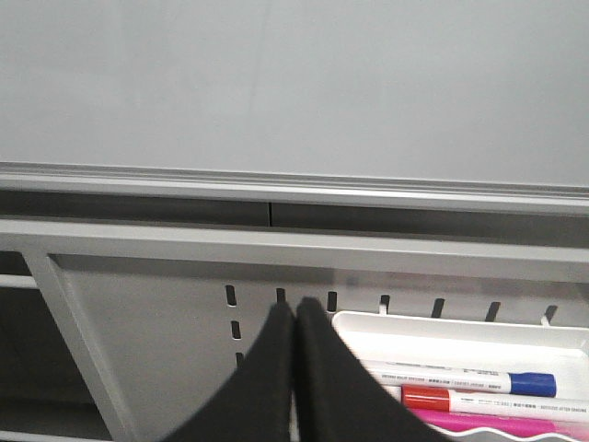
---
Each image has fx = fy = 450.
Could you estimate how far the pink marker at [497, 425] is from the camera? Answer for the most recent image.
roughly 0.31 m
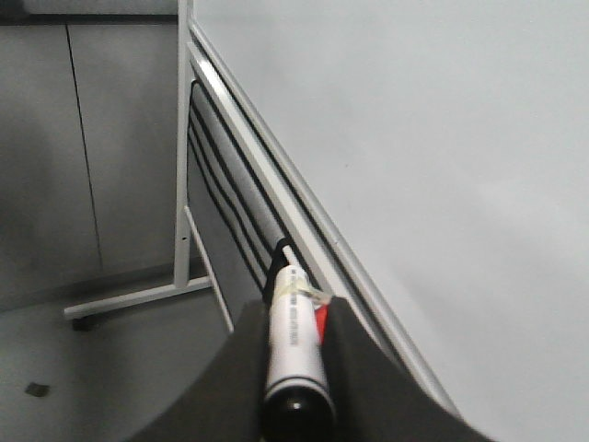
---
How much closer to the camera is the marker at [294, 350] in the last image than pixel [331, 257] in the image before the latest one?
0.24 m
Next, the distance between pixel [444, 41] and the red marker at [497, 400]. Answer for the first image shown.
roughly 0.24 m
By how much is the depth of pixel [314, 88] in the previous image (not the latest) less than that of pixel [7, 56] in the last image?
0.48 m
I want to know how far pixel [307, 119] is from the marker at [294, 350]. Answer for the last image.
roughly 0.37 m
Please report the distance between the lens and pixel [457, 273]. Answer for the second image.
roughly 0.30 m
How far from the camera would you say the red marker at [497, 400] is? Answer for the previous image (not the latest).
roughly 0.32 m
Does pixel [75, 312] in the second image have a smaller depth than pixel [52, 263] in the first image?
no
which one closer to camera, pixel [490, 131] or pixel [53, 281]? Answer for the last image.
pixel [490, 131]
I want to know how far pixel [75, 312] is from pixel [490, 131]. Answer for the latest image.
roughly 1.16 m
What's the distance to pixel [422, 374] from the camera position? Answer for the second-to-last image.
roughly 0.32 m
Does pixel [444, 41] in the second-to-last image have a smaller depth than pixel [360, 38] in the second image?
yes
